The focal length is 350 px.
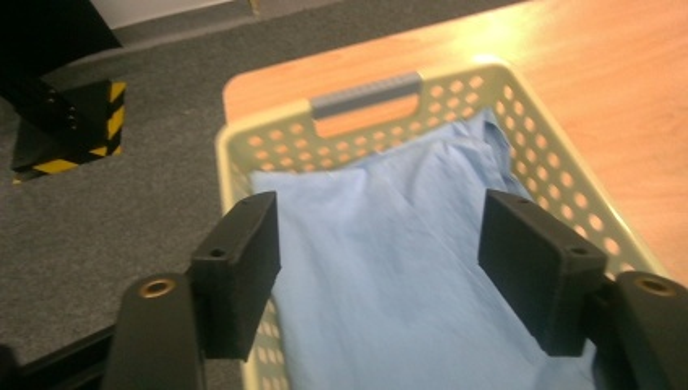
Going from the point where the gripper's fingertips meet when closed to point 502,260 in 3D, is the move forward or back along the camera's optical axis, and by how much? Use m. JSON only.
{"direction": "back", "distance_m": 0.021}

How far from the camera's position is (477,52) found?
364 millimetres

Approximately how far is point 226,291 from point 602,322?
0.234 ft

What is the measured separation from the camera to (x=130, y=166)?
1075mm

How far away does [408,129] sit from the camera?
280 millimetres

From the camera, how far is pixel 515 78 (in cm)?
23.9

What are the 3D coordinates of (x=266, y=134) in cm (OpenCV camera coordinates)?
(-5.4, -4.3, 24.5)

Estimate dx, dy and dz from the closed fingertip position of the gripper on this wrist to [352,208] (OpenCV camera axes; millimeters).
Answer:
(-3, 3, 160)

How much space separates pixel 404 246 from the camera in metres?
0.25

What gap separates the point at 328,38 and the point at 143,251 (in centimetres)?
92.8

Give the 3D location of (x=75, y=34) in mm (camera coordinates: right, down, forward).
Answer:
(-887, -527, 1150)

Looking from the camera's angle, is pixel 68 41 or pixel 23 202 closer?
pixel 23 202

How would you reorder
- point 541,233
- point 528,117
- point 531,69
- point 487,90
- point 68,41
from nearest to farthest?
1. point 541,233
2. point 528,117
3. point 487,90
4. point 531,69
5. point 68,41

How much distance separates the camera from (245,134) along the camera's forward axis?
239 mm

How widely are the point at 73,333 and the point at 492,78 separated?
3.519 feet

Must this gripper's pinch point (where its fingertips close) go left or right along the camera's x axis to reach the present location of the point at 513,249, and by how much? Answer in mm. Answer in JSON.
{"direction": "right", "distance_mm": 32}

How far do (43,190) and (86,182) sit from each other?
5.38 inches

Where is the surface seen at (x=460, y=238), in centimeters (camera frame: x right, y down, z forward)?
(8.0, 3.0, 24.6)

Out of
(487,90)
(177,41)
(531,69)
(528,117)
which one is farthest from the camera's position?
(177,41)

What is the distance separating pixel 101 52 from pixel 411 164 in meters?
1.54

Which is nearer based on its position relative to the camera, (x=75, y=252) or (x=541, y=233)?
(x=541, y=233)

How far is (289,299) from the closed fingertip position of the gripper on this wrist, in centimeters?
12.6

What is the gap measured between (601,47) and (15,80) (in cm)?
131.1

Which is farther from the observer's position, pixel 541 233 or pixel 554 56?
pixel 554 56

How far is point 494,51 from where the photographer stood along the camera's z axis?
36.4cm

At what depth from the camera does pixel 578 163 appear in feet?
0.67

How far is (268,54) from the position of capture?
1259 mm
